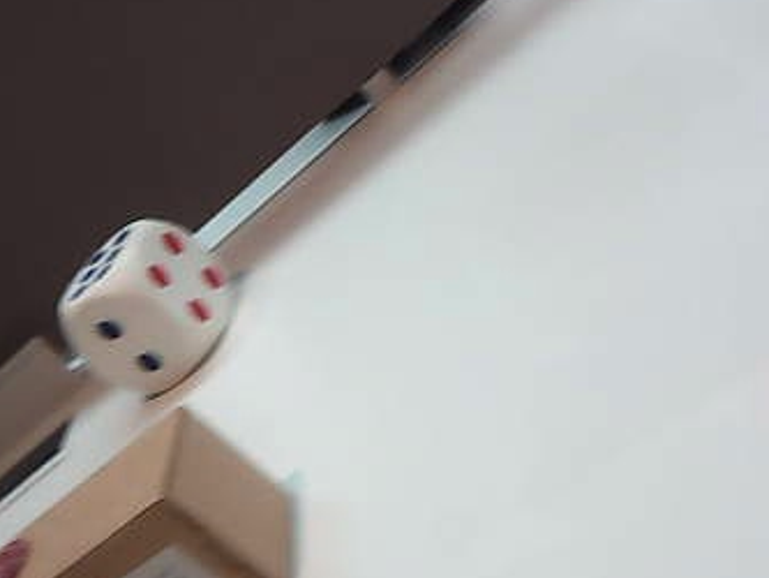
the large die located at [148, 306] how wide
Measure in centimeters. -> 10.5 centimeters.
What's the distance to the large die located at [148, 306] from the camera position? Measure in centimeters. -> 63.6 centimeters.
